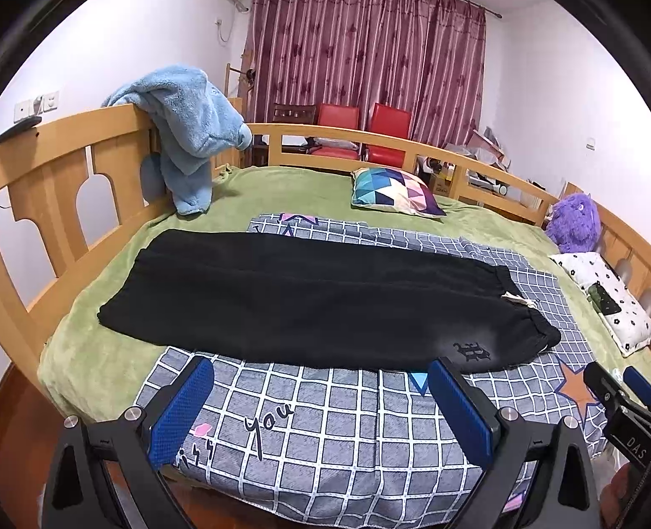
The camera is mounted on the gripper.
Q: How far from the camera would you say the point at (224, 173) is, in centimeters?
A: Somewhere near 109.9 cm.
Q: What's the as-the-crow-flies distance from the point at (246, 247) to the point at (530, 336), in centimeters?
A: Approximately 66.9 cm.
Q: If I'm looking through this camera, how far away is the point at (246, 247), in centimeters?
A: That's 57.1 cm.
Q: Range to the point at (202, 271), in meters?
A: I'd estimate 0.458 m.
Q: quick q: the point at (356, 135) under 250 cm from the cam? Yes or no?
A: yes
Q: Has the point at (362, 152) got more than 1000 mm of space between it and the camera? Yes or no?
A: yes
